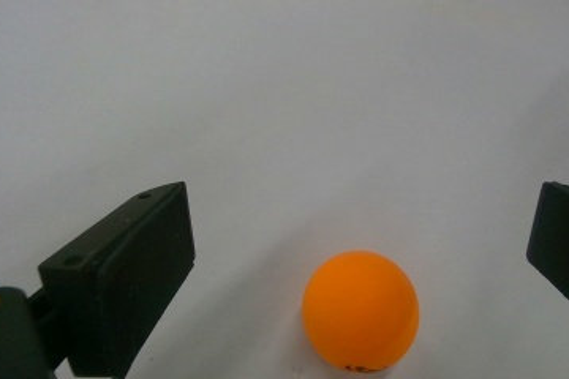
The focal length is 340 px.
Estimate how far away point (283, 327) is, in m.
0.132
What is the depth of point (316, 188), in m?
0.166
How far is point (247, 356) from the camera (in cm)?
12.4
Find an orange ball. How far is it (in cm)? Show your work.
Position in the image: (361, 321)
Edges: (301, 303), (420, 320)
Apparent size = sqrt((420 - 301)^2 + (320 - 303)^2) = 120 px
True size: about 4.0 cm
Distance from the camera = focal length * true size / apparent size = 340 * 4.0 / 120 = 11.3 cm
